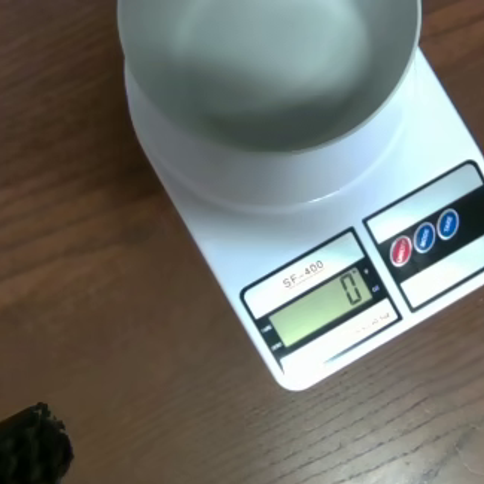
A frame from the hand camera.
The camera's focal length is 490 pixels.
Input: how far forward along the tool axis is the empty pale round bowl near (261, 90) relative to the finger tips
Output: 17 cm forward.
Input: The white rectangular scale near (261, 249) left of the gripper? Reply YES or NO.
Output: YES
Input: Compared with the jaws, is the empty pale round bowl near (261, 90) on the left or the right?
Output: Left, as far as I can tell.
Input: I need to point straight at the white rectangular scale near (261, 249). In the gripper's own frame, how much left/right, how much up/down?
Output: Shift 2 cm left and 3 cm down.
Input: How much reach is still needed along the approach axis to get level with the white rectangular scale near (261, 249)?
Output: Roughly 15 cm.
